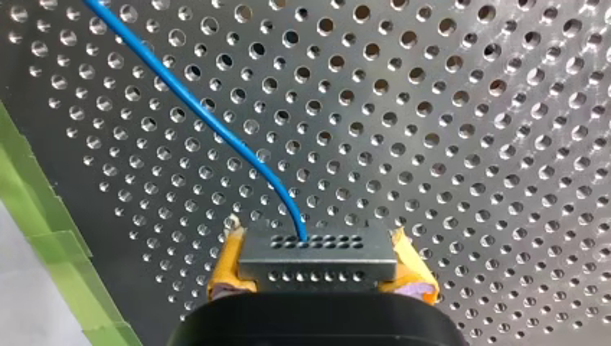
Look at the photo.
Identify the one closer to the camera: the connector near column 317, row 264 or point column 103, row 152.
the connector near column 317, row 264
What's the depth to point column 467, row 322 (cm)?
32.0cm
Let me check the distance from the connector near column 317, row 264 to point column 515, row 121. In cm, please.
18.9cm
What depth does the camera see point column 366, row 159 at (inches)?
10.7in
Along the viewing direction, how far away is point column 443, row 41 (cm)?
23.2cm
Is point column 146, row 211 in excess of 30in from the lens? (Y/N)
N
